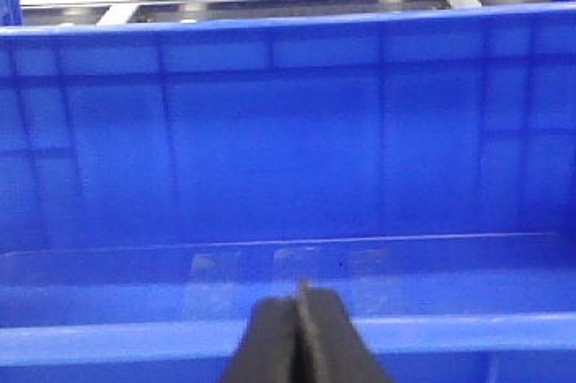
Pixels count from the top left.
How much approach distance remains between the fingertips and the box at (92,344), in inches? about 3 in
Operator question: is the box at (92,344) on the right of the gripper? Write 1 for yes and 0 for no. 0
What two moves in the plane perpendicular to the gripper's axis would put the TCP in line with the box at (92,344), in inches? left: 2 in / down: 2 in
